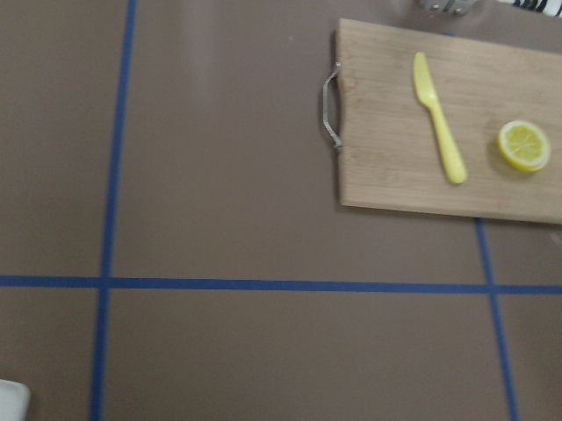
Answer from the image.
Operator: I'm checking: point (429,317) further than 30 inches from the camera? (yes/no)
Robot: No.
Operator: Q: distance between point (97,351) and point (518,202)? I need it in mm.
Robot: Approximately 466 millimeters.
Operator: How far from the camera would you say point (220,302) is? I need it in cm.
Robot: I'd estimate 39.7 centimeters.
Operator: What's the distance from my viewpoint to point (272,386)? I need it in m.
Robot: 0.382 meters, roughly.
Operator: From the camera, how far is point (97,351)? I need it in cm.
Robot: I'd say 36.9 centimeters.
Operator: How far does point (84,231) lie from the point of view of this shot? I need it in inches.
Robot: Maybe 15.6 inches.
